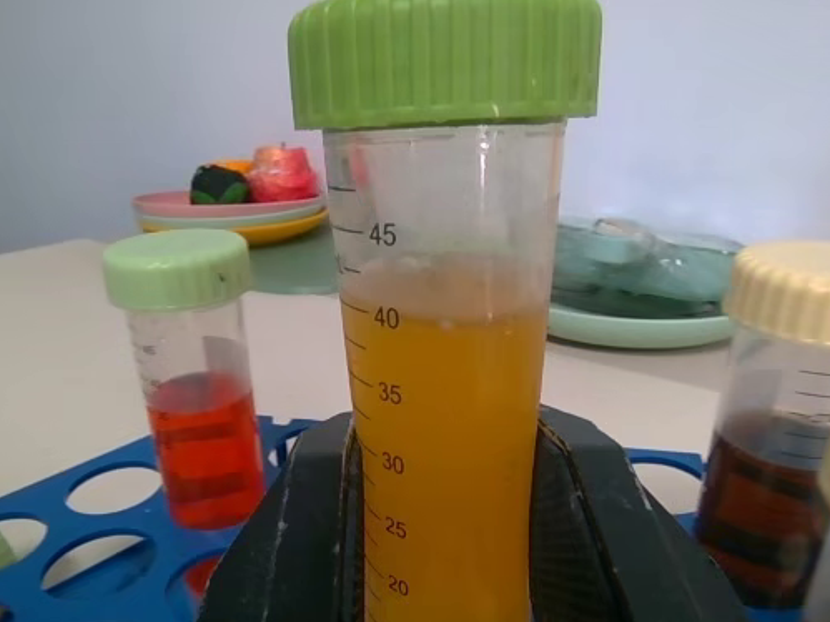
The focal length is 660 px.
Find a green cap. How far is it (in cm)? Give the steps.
Position in the image: (376, 59)
Edges: (290, 61), (597, 61)
Apparent size = 597 - 290 = 307 px
True size ~ 3.1 cm
Depth = focal length * true size / apparent size = 660 * 3.1 / 307 = 6.7 cm
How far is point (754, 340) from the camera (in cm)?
12.9
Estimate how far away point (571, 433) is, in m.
0.084
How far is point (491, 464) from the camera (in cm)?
7.6
